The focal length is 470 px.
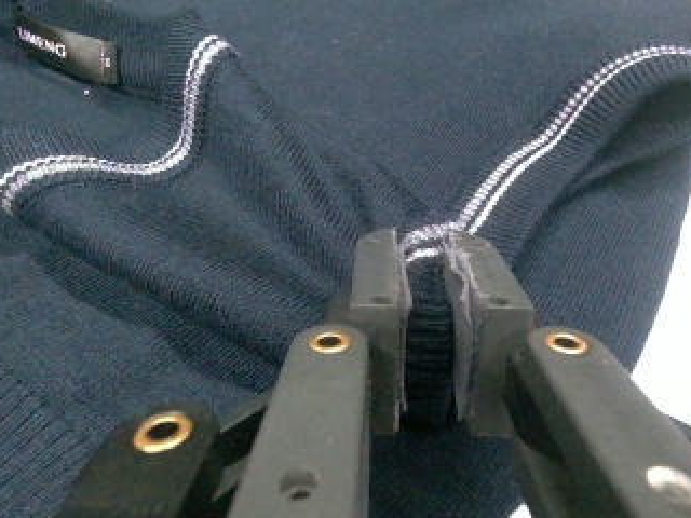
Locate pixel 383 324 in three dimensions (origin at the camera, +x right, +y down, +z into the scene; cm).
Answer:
(0.7, 1.1, 7.9)

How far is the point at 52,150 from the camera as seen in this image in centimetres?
16.6

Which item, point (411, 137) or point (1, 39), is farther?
point (1, 39)

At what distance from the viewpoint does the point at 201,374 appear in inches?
4.95

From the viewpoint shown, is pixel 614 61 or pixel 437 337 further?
pixel 614 61

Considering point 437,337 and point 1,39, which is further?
point 1,39

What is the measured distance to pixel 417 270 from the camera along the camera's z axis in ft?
0.357

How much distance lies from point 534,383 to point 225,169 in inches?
5.18

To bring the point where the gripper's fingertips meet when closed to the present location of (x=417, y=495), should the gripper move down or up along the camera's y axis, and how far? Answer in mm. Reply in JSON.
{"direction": "down", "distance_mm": 42}

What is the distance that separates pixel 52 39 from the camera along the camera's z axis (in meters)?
0.210

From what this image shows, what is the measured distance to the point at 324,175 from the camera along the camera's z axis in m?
0.153

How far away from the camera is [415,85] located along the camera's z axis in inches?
7.51

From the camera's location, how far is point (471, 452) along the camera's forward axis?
9.6 cm

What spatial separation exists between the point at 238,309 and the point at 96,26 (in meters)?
0.151

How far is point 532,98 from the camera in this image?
0.546 feet

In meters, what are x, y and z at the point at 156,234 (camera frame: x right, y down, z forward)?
(-0.057, -0.008, 0.147)

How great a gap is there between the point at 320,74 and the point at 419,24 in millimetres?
56

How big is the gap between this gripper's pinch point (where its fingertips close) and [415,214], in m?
0.029

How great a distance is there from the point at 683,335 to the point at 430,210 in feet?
0.270

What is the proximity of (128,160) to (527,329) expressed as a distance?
0.495ft

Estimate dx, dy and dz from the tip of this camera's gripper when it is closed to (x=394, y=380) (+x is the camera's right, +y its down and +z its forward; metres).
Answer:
(-0.010, 0.015, -0.031)

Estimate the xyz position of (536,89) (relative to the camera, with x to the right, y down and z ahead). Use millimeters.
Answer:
(71, -63, 167)

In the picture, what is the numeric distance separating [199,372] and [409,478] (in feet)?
0.202

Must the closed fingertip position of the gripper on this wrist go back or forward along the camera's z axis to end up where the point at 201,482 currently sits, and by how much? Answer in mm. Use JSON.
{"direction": "back", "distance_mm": 56}

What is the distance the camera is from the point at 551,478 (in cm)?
6.4

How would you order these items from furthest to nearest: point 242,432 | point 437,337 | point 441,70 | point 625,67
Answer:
1. point 441,70
2. point 625,67
3. point 437,337
4. point 242,432

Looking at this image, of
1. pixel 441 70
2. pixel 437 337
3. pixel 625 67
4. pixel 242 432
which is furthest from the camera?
pixel 441 70
